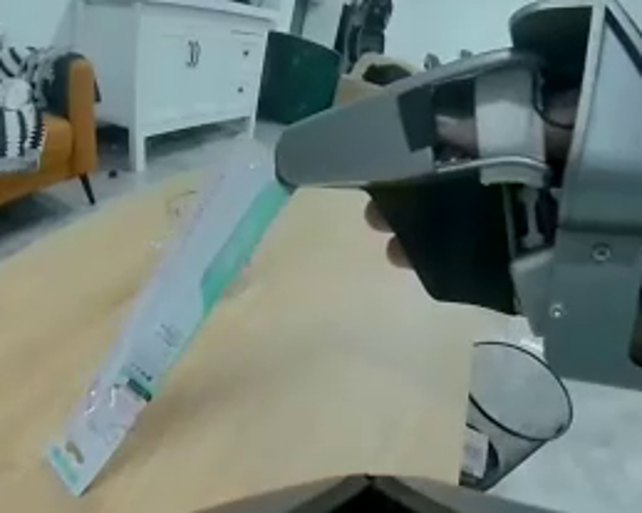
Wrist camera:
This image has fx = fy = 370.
How far from the camera would you say pixel (172, 405) is?
Options: 159 mm | 265 mm
265 mm
Does pixel (454, 256) lie farther from the camera than pixel (608, 273)?
Options: Yes | No
Yes
Please compare pixel (105, 137) and pixel (254, 439) and say which is nearer to the camera.
Options: pixel (254, 439) | pixel (105, 137)
pixel (254, 439)
need distance pixel (454, 256) to pixel (608, 273)
Options: 29 mm | 61 mm
61 mm
how much behind pixel (420, 167) is pixel (425, 320)
Options: 1424 mm | 286 mm | 834 mm | 489 mm
286 mm
